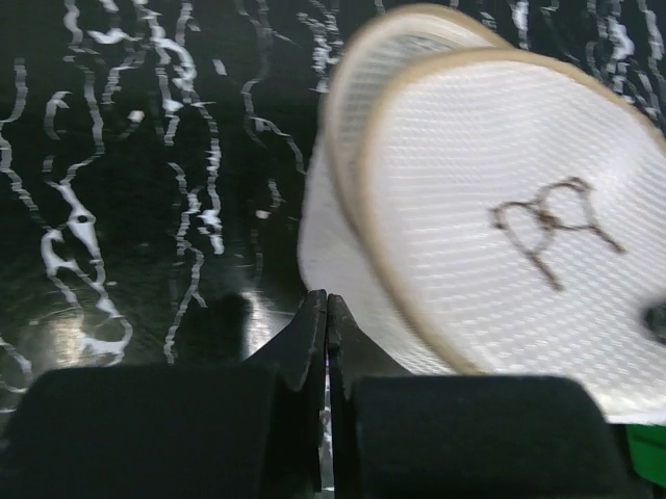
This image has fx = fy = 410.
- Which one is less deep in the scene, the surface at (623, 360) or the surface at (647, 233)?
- the surface at (623, 360)
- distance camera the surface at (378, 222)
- 137mm
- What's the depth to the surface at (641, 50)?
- 399mm
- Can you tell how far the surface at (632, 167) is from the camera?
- 178mm
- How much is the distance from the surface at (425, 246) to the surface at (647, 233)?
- 102mm
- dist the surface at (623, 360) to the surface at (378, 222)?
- 96mm
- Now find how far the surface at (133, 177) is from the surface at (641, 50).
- 479mm
